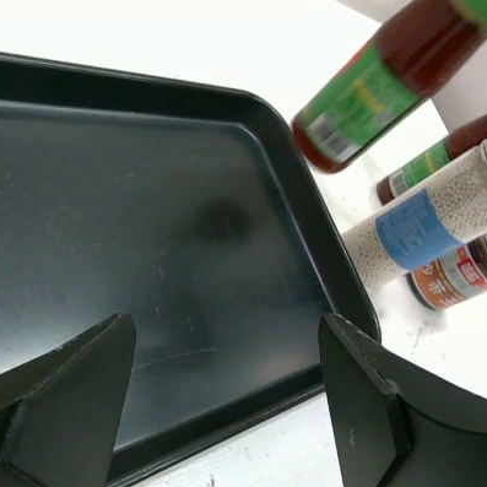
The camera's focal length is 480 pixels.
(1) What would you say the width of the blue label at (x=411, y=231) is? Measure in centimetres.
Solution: 4.7 centimetres
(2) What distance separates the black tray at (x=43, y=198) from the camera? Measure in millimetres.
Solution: 270 millimetres
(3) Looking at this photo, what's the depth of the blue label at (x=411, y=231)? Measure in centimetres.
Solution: 36.3 centimetres
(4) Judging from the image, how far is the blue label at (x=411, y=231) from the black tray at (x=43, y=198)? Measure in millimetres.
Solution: 259 millimetres
